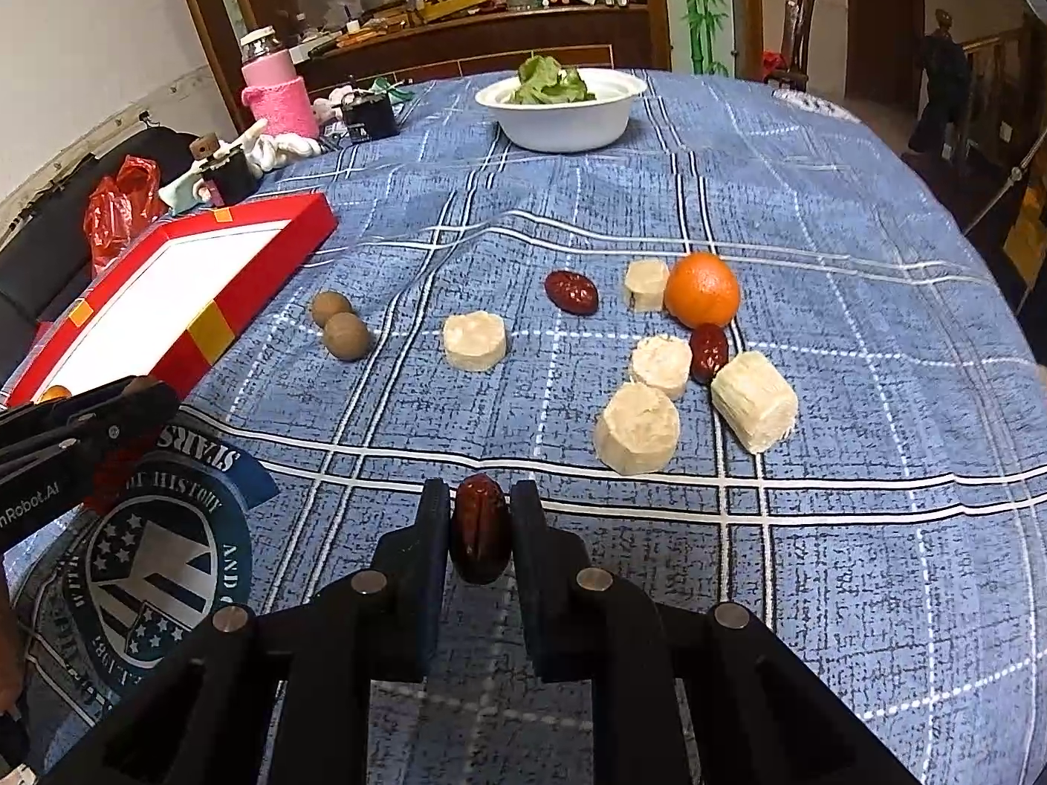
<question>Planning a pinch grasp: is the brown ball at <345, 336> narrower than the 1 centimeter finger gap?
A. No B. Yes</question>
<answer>A</answer>
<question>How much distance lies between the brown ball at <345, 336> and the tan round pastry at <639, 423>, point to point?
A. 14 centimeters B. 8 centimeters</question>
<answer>A</answer>
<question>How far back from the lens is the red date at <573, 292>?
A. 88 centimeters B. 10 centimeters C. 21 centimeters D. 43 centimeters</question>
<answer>C</answer>
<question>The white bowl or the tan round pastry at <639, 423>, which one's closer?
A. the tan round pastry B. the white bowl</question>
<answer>A</answer>
